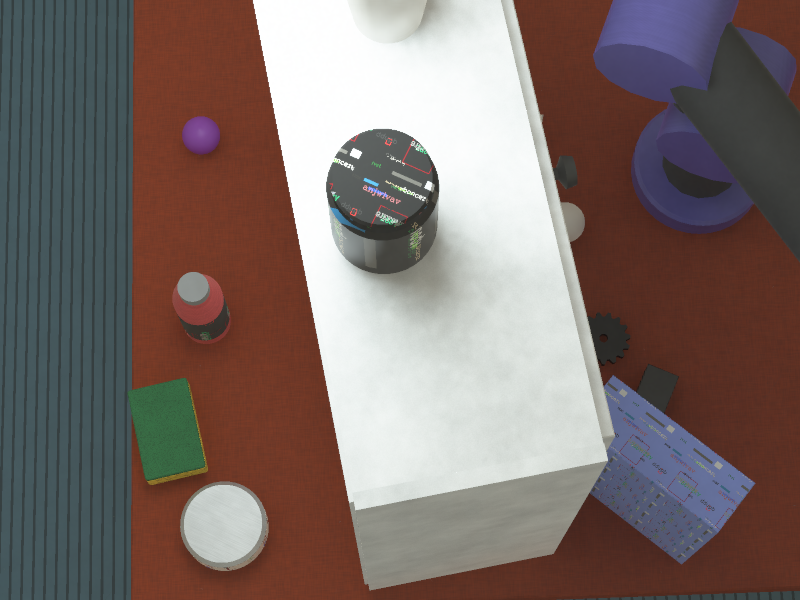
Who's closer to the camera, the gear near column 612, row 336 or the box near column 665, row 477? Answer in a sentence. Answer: Pretty sure it's the box.
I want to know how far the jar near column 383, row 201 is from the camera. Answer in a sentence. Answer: It's 124 centimetres away.
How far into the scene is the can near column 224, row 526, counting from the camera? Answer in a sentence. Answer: The depth is 175 centimetres.
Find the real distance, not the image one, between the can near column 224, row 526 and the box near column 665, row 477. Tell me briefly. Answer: ~45 centimetres
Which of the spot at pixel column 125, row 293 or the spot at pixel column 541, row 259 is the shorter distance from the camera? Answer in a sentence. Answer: The nearer one is the spot at pixel column 541, row 259.
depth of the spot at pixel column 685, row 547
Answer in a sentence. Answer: I'd say 170 centimetres.
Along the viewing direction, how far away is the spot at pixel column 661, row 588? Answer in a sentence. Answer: The depth is 177 centimetres.
